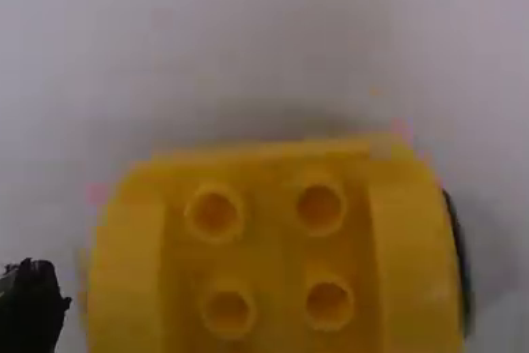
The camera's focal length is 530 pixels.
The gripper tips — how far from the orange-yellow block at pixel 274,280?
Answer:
approx. 16 mm
